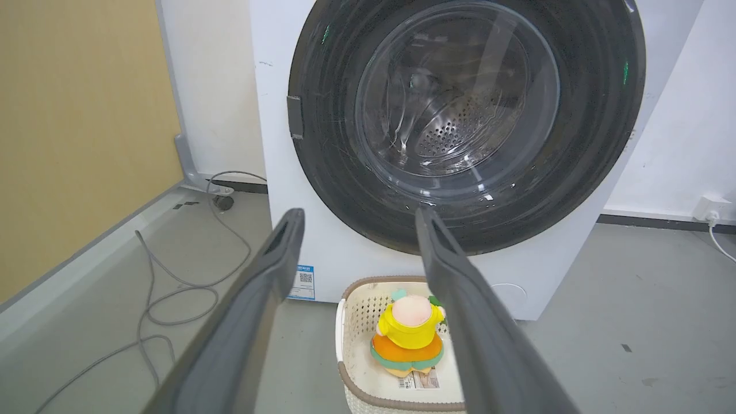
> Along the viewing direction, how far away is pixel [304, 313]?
Pixel [304, 313] sits 0.691 meters from the camera.
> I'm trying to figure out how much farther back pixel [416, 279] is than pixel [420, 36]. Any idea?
From the camera, pixel [416, 279] is more distant than pixel [420, 36] by 0.186 meters.
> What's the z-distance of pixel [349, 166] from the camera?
The depth of pixel [349, 166] is 0.477 meters.
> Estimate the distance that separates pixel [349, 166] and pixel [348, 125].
Measured point to point, pixel [349, 166] and pixel [348, 125] are 0.067 meters apart.
